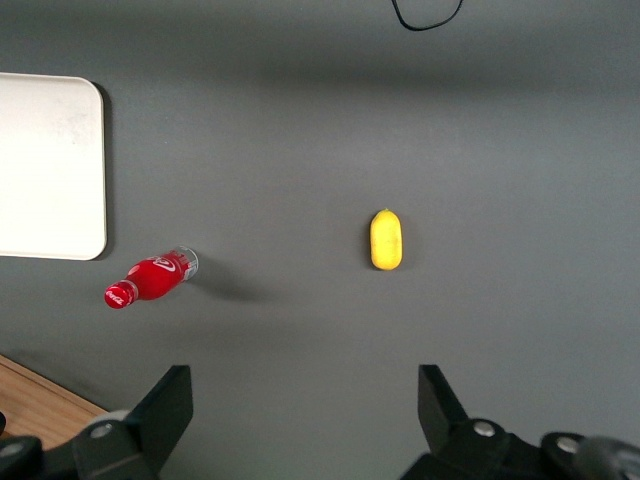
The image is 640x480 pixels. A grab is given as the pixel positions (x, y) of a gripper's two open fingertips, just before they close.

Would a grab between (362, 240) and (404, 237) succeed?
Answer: Yes

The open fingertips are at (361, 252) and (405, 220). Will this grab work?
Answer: Yes

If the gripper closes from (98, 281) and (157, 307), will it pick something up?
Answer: Yes

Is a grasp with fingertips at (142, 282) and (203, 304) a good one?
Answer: No

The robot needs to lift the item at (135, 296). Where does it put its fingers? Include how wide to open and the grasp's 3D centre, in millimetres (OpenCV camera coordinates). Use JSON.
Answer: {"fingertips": [[125, 267], [148, 304]], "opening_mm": 50, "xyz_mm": [-217, 53, 443]}

